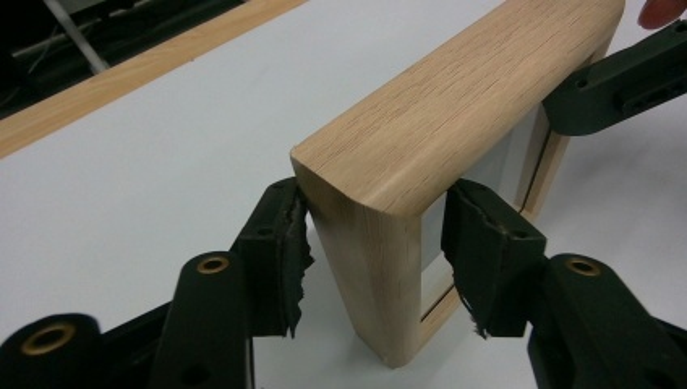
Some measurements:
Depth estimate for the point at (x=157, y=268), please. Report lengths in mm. 204 mm from the camera.
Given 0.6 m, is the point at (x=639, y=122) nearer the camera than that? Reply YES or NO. YES
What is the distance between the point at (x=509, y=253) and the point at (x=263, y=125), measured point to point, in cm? I'd say 23.1 cm.
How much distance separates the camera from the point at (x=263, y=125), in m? About 0.268 m.
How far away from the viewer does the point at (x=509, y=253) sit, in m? I'd estimate 0.066 m.
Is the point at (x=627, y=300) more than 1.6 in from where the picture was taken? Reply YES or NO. YES
